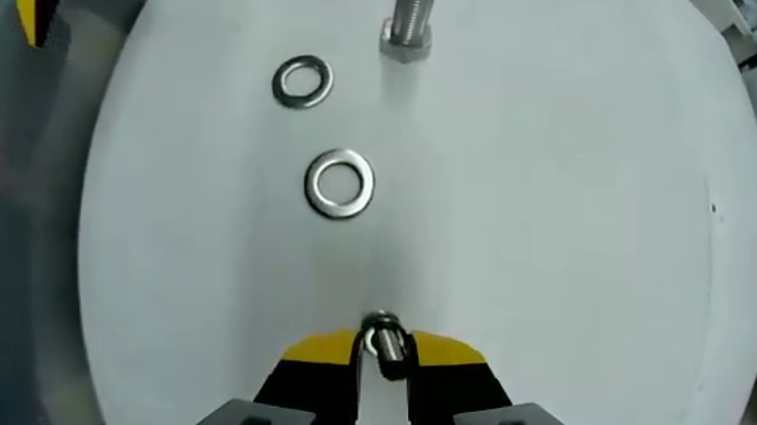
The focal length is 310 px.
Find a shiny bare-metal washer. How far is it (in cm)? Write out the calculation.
Position in the image: (339, 157)
Endpoints: (304, 183), (374, 183)
Span in pixels = 374 - 304 = 70 px
Physical span: about 3.5 cm
Distance = focal length * physical span / span in pixels = 310 * 3.5 / 70 = 15.5 cm
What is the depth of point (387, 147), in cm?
16.0
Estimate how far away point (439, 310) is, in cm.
14.8
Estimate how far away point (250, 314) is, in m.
0.142
